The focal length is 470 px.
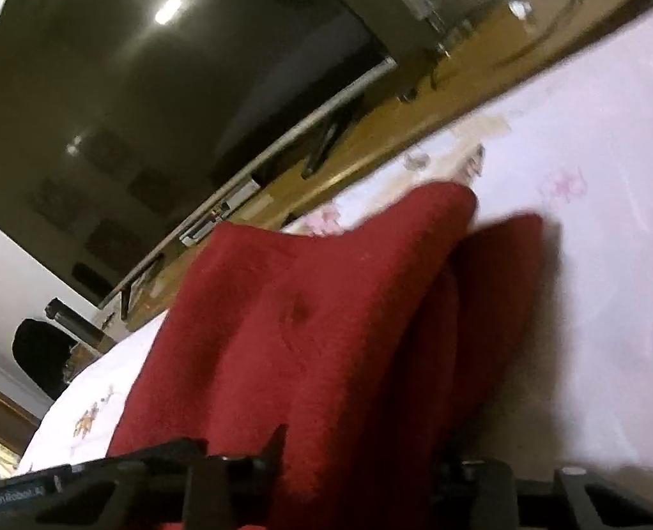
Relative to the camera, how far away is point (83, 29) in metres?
0.752

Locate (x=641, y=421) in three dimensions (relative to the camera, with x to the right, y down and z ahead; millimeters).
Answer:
(88, 41, 105)

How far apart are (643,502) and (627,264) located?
0.343 ft

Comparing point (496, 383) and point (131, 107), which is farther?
point (131, 107)

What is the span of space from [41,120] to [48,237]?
1.343 feet

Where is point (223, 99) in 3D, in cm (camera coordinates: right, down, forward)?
(-19.1, -31.0, 82.9)

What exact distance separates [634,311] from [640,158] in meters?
0.083

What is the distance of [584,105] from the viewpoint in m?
0.225

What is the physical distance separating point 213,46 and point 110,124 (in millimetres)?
309

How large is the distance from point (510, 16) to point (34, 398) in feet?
11.357

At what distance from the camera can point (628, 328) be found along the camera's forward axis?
0.128m

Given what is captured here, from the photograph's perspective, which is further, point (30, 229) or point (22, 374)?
point (22, 374)

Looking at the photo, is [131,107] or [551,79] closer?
[551,79]

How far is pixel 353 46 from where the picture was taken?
0.716 meters

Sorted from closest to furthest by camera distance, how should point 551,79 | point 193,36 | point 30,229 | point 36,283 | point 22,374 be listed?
point 551,79 → point 193,36 → point 30,229 → point 36,283 → point 22,374

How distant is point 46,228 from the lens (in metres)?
1.183

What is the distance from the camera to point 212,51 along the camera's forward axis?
2.500 feet

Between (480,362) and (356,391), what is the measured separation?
0.058 m

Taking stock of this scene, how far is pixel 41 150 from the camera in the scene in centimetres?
98.4

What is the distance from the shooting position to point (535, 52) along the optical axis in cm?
53.1

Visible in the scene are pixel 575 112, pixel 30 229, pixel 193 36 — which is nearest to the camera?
pixel 575 112

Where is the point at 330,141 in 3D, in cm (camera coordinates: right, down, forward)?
(0.6, -21.7, 81.5)

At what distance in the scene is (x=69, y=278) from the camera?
1.322 metres
